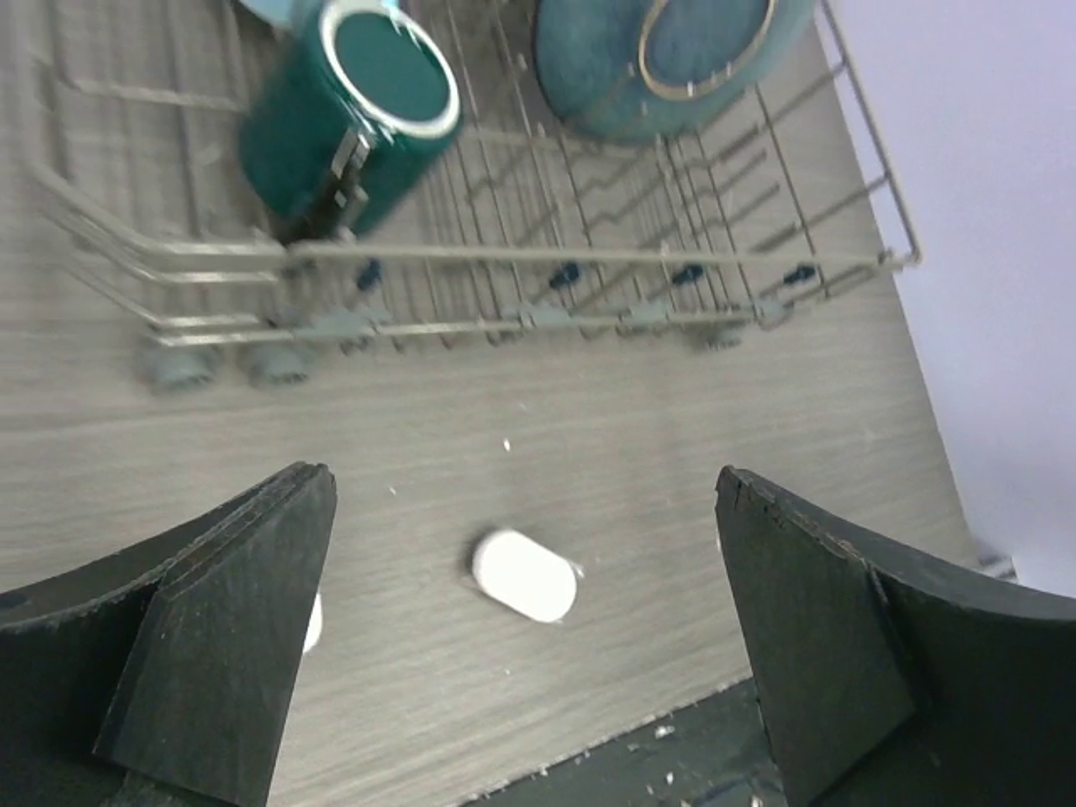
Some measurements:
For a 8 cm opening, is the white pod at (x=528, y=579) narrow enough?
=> yes
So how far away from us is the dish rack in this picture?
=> ~58.1 cm
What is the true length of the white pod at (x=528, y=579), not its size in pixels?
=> ~6.7 cm
